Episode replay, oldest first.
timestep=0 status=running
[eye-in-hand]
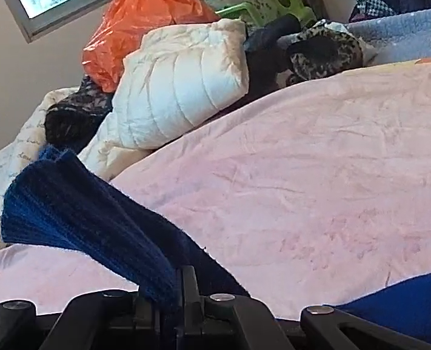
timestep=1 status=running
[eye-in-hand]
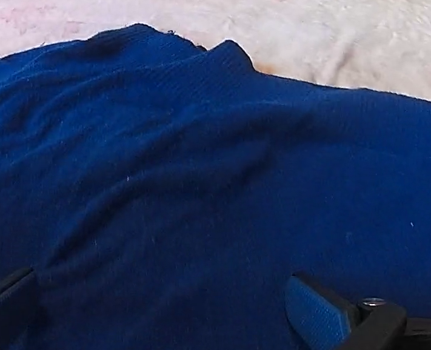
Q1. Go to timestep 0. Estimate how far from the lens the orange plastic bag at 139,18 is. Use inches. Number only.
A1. 43.9

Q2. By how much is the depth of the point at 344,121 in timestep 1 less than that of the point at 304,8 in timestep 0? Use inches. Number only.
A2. 82.2

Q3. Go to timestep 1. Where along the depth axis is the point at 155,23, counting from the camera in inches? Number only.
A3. 14.6

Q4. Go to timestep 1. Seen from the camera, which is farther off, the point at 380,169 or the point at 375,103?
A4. point at 375,103

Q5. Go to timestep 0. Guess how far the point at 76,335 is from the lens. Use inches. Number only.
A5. 3.0

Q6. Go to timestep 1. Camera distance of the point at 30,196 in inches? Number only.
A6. 7.8

